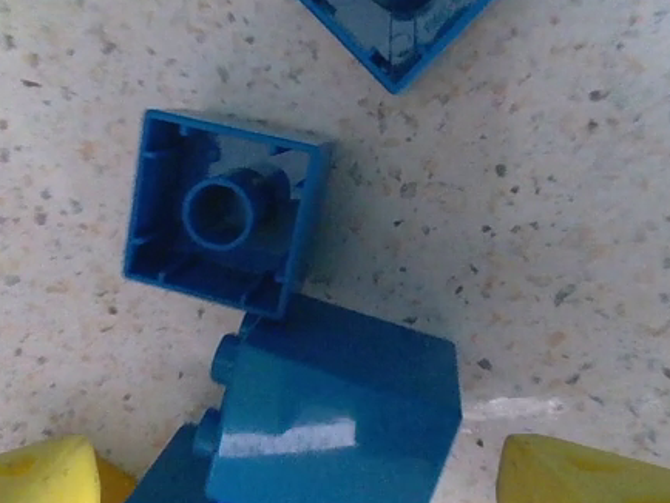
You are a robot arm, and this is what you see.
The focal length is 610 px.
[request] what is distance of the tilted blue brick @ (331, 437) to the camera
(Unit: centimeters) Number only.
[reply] 10.3
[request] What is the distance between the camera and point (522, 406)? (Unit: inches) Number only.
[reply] 5.1
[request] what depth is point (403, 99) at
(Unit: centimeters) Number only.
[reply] 11.9
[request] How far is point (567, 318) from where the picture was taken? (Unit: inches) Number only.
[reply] 4.9
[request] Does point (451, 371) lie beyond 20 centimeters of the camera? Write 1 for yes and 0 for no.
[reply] 0
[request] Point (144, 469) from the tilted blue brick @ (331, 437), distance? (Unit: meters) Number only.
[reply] 0.069
